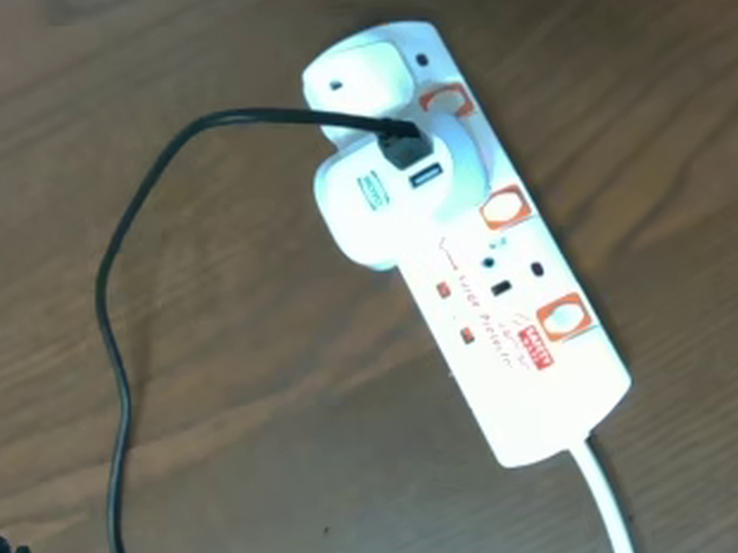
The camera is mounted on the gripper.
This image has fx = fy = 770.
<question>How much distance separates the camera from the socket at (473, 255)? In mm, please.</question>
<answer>The estimated depth of the socket at (473, 255) from the camera is 332 mm.</answer>
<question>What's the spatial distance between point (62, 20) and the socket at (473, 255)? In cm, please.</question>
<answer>Measured point to point, point (62, 20) and the socket at (473, 255) are 26.5 cm apart.</answer>
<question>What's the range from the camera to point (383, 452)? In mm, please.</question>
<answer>Relative to the camera, point (383, 452) sits at a depth of 354 mm.</answer>
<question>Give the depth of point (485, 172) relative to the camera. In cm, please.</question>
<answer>Point (485, 172) has a depth from the camera of 31.2 cm.</answer>
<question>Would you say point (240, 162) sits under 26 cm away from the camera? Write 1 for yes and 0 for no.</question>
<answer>0</answer>
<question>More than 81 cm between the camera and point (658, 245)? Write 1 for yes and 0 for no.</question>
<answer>0</answer>
